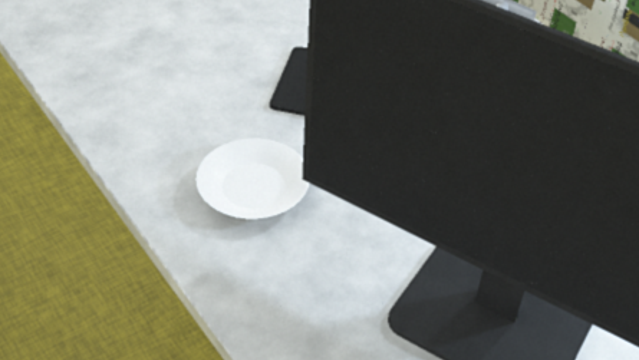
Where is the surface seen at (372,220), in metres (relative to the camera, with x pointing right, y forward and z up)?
(0.072, 1.205, -0.054)

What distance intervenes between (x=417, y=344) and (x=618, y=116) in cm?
39.7

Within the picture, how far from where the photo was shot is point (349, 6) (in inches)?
35.90

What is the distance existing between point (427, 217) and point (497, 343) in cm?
17.5

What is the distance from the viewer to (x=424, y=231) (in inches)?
41.71

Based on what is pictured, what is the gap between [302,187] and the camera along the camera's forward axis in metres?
1.218

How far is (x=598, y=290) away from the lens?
954 mm

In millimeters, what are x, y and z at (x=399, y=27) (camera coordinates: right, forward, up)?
(81, 891, 154)

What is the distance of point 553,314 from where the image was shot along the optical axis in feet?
3.584

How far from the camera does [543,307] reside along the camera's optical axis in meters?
1.100

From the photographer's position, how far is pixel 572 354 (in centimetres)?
105.2

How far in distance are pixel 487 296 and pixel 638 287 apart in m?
0.210

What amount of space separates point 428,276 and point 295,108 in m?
0.363

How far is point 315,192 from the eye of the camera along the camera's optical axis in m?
1.236

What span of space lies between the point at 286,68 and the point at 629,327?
0.689 metres

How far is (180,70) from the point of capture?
1.410 m

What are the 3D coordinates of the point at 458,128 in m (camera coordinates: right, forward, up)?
(0.147, 0.927, 0.054)
